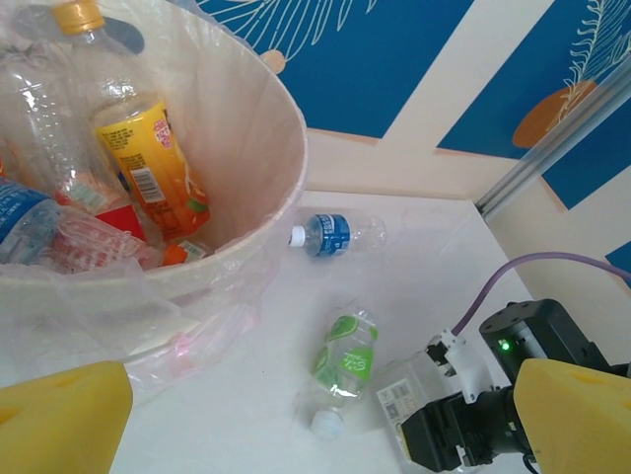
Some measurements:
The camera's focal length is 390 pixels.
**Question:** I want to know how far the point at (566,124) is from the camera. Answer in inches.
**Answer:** 29.7 in.

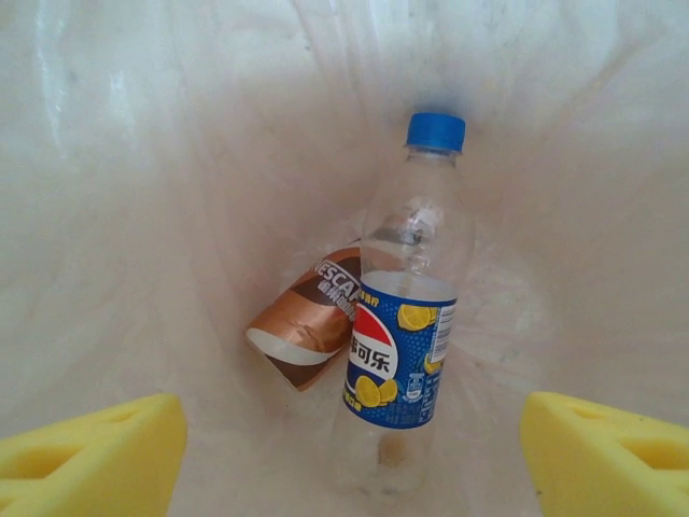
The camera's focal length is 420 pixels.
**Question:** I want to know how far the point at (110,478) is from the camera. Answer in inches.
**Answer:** 2.8 in.

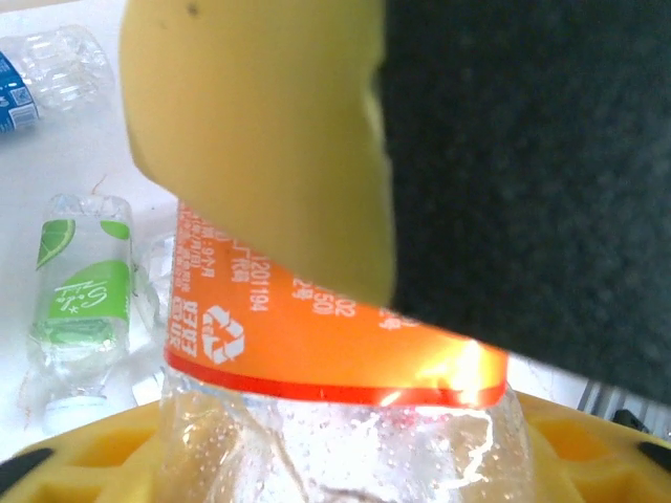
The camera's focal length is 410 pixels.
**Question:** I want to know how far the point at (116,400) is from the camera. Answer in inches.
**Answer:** 10.7 in.

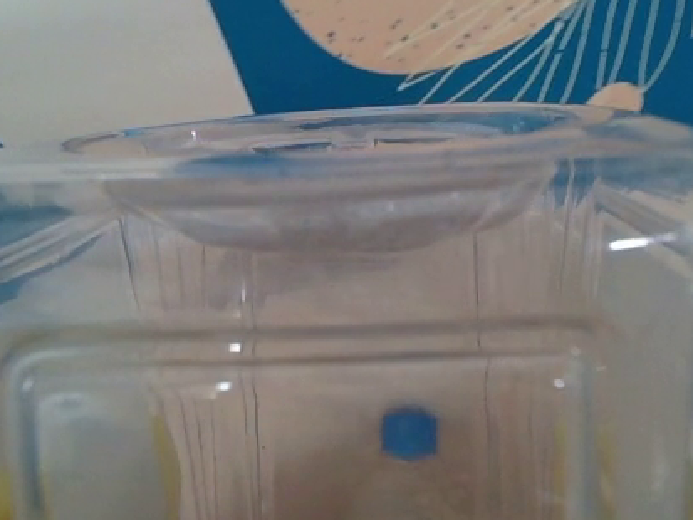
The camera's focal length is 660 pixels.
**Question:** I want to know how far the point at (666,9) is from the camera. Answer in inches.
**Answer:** 12.5 in.

